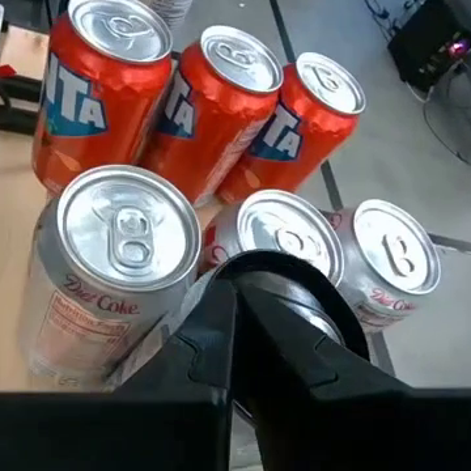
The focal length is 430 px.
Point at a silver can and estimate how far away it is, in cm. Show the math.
Position in the image: (393, 274)
Endpoints: (366, 202), (403, 318)
Apparent size = √((403 − 366)² + (318 − 202)²) = 122 px
Actual size ≈ 6.0 cm
Distance from the camera = focal length × actual size ÷ apparent size = 430 × 6.0 ÷ 122 = 21.1 cm
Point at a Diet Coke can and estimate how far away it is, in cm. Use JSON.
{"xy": [274, 221], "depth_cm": 18.6}
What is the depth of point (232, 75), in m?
0.233
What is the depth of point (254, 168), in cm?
30.2
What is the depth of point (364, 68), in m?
2.815
